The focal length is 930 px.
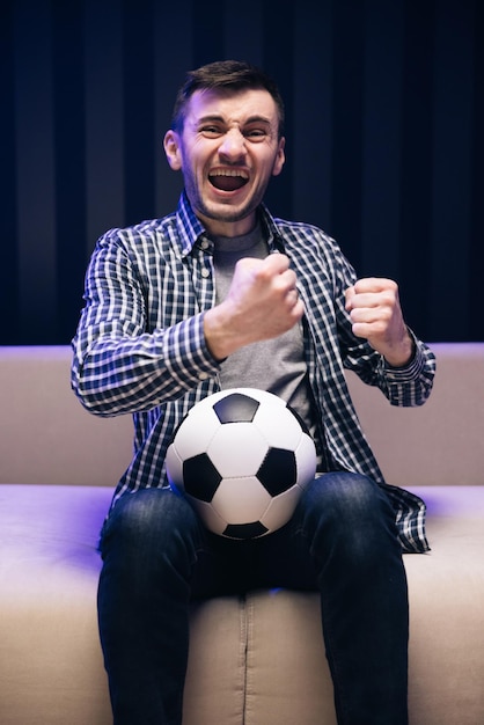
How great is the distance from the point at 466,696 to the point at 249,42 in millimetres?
2053

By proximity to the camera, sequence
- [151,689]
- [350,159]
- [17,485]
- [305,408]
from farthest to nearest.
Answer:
[350,159] → [17,485] → [305,408] → [151,689]

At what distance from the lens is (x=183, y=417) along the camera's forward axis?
1827 mm

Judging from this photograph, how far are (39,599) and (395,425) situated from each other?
122cm

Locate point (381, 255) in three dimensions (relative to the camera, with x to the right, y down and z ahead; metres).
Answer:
(0.45, -0.34, 2.98)

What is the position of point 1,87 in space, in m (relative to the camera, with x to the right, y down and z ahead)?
(-0.76, -0.87, 2.92)

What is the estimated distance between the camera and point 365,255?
298 centimetres

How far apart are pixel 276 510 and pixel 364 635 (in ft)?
0.85

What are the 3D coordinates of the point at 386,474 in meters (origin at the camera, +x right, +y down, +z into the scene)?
(0.40, 0.31, 2.55)

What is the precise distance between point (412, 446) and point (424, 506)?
0.68 m

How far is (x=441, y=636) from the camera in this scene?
1.67m

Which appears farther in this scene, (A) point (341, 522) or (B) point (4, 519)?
(B) point (4, 519)

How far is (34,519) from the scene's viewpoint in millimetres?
2078

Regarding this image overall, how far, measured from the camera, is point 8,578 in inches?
67.1

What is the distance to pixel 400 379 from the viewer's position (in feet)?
6.14

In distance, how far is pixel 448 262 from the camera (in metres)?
2.99

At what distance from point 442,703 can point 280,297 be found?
2.69ft

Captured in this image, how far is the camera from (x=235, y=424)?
63.2 inches

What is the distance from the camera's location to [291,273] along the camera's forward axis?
1.44 meters

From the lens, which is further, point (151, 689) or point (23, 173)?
point (23, 173)

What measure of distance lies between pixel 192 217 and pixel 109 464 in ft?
2.85

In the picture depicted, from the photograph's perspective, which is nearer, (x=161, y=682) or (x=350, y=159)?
(x=161, y=682)

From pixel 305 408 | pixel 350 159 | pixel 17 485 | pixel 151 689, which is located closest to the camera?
pixel 151 689
